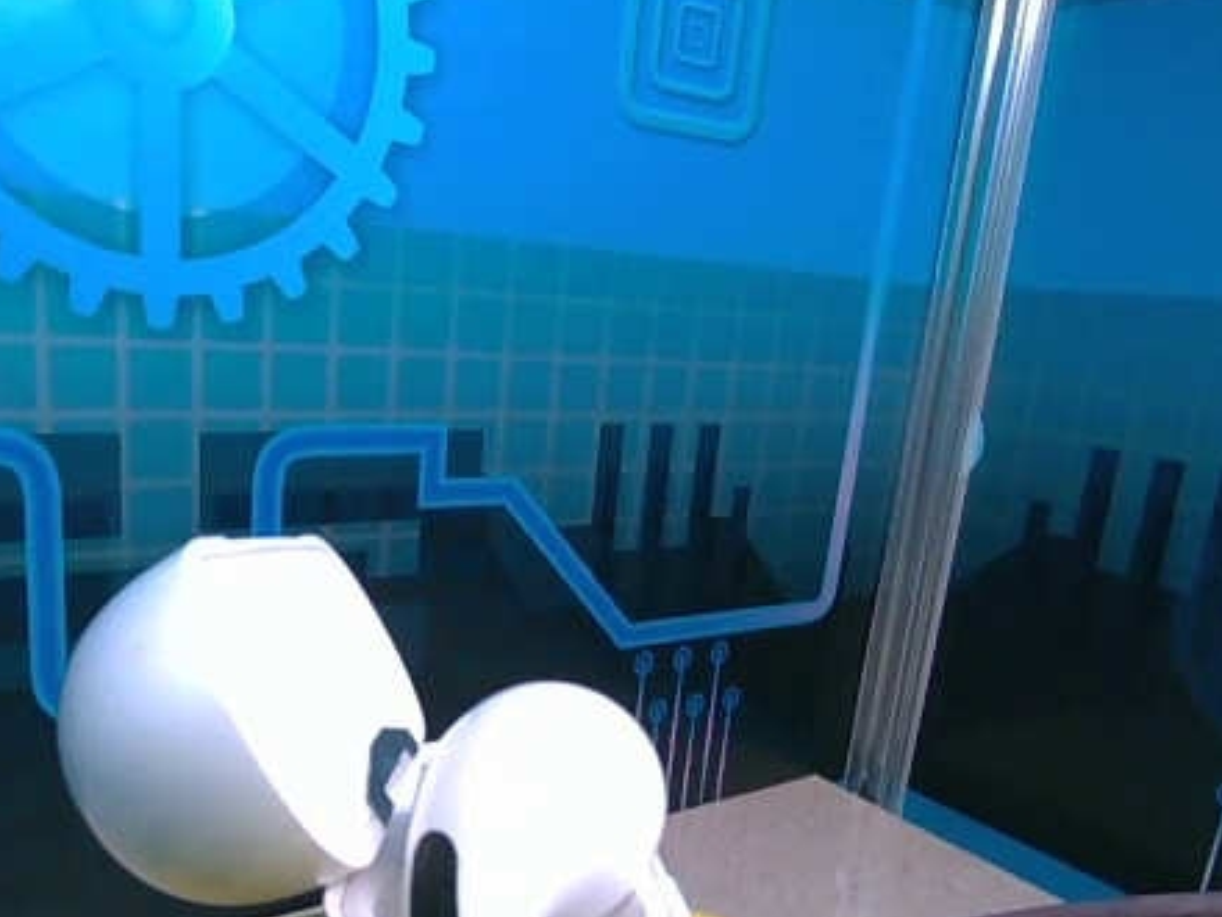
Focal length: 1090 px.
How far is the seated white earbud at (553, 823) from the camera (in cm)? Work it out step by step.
Real span: about 1.5 cm
Edges: (417, 789), (657, 849)
Span in pixels = sqrt((657 - 417)^2 + (849 - 789)^2) = 247 px
Distance = focal length * real span / span in pixels = 1090 * 1.5 / 247 = 6.6 cm
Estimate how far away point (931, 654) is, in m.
0.882
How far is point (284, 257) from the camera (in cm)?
56.0
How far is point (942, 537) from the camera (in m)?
0.856
